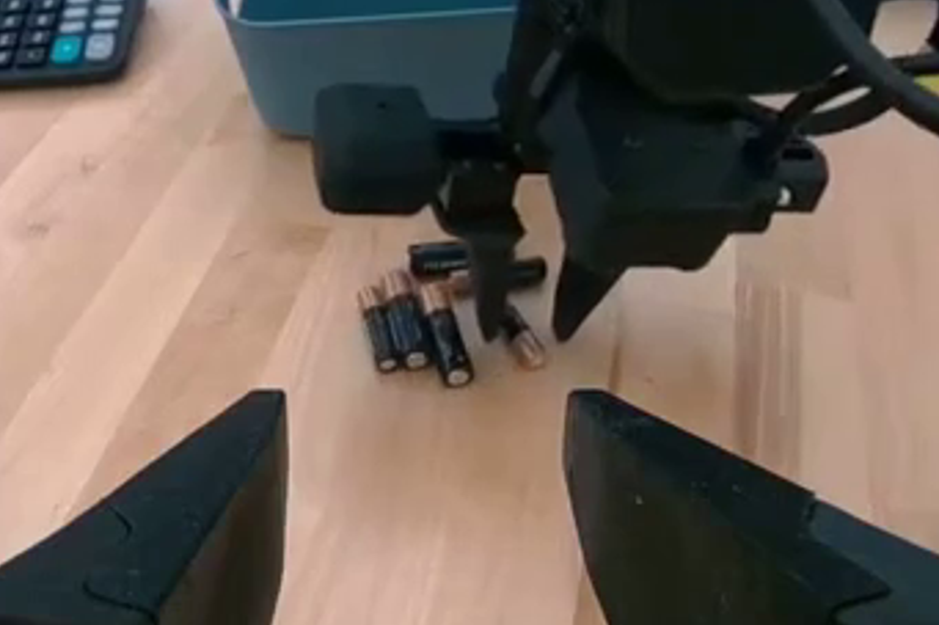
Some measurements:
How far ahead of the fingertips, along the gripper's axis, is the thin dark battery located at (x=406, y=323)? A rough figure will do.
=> 0.25 metres
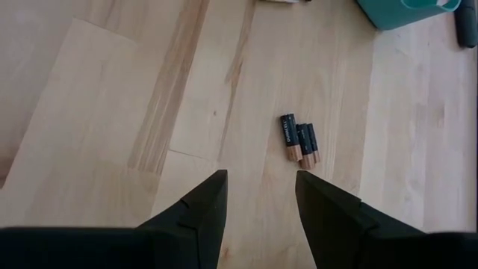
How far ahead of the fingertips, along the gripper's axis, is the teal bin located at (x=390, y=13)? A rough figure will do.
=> 0.25 metres
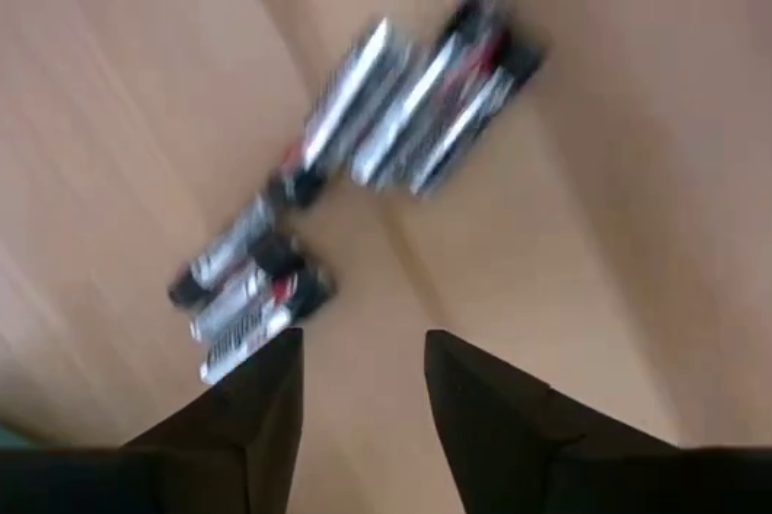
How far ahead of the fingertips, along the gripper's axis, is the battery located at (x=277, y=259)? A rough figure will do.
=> 0.03 metres
